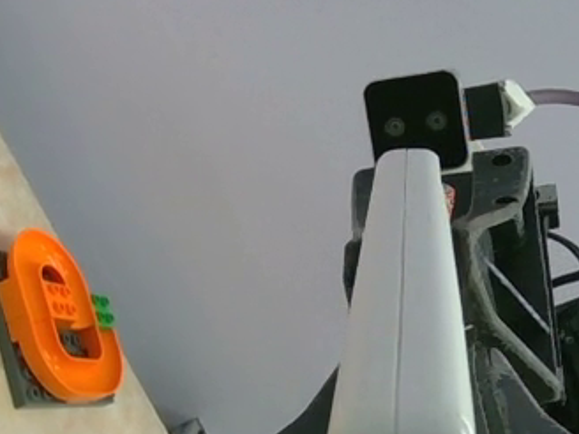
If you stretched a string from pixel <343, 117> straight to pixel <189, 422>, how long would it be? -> Close to 38.0cm.
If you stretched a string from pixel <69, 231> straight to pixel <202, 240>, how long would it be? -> Close to 13.3cm.
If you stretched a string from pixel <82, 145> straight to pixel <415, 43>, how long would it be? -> Close to 34.5cm.
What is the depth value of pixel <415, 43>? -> 75.2cm.
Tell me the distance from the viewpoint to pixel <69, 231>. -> 82.9cm, roughly.
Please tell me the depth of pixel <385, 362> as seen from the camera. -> Approximately 9.5cm.
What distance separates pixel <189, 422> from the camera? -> That's 87.0cm.
